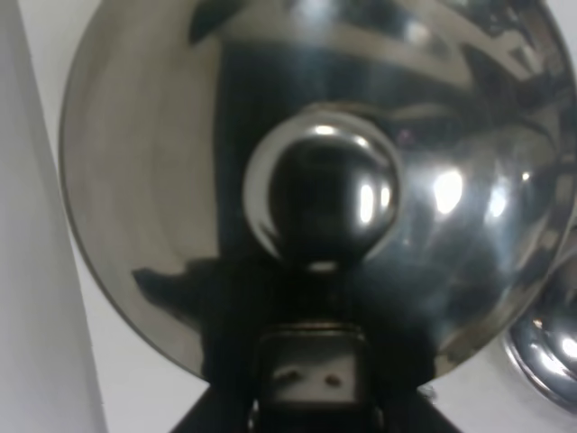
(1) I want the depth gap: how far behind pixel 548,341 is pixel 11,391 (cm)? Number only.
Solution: 13.1
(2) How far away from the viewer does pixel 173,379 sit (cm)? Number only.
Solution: 33.3
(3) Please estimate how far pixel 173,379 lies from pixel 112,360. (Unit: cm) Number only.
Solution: 4.6
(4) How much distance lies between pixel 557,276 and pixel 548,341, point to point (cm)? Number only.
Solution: 3.0
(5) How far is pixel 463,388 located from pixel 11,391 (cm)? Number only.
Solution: 28.7
